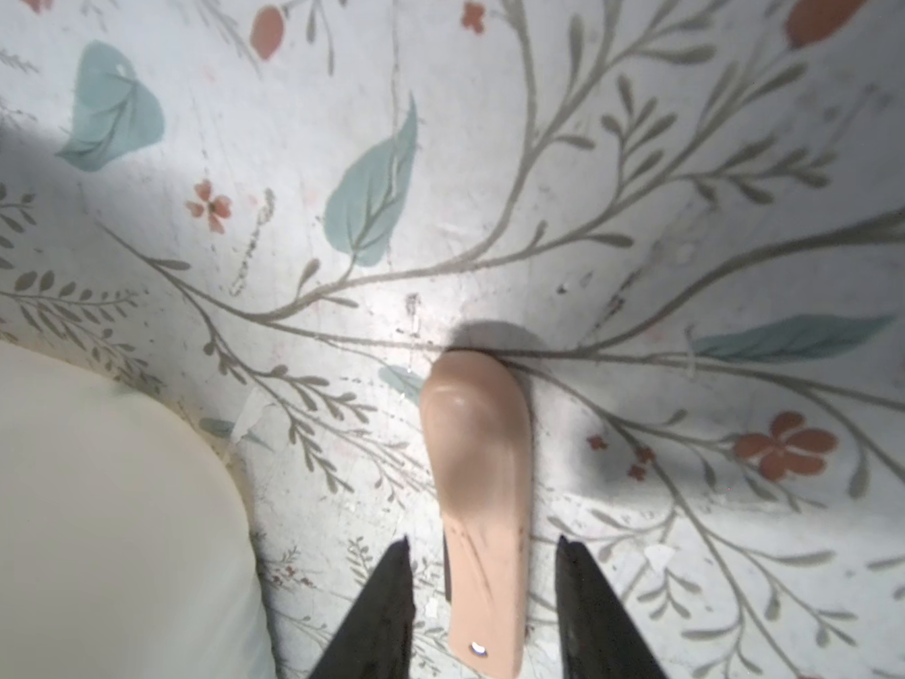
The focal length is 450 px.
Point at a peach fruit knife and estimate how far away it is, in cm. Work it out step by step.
Pixel: (481, 515)
Edges: (442, 521), (531, 510)
Apparent size = √((531 - 442)² + (521 - 510)²) = 90 px
Real size ≈ 2.0 cm
Depth = focal length · real size / apparent size = 450 · 2.0 / 90 = 10.0 cm
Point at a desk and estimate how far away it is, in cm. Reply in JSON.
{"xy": [774, 229], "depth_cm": 7.1}
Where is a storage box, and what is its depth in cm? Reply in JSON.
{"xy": [38, 510], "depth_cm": 9.3}
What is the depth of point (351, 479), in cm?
12.4
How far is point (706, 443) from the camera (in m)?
0.090
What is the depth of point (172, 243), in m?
0.106
